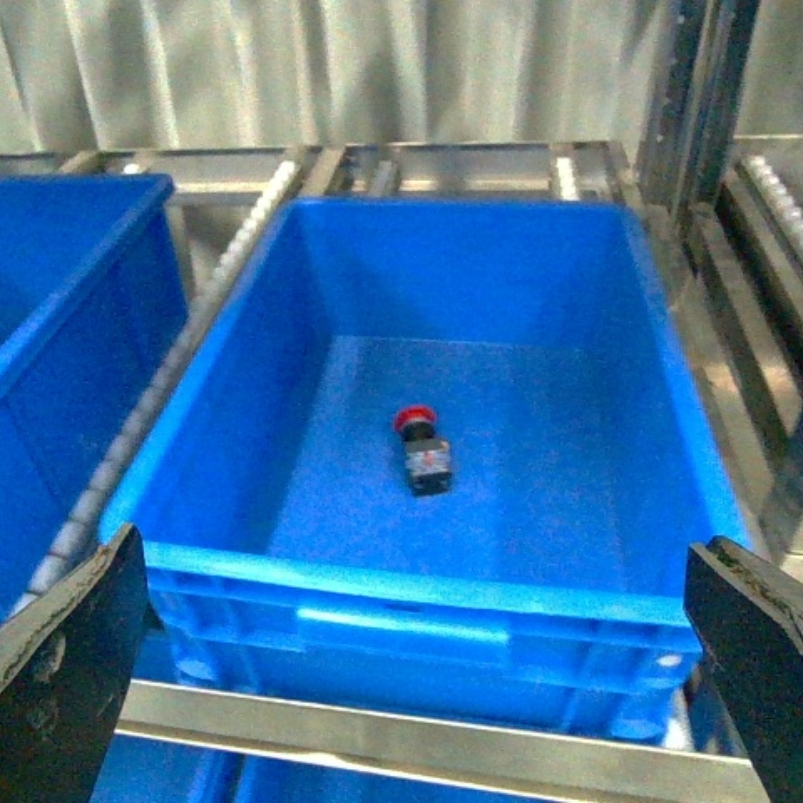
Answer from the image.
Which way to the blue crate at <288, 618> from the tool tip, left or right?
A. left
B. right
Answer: A
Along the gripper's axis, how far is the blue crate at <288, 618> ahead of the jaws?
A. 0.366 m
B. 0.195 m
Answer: B
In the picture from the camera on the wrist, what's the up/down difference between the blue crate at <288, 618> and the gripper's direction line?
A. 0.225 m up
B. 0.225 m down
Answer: B
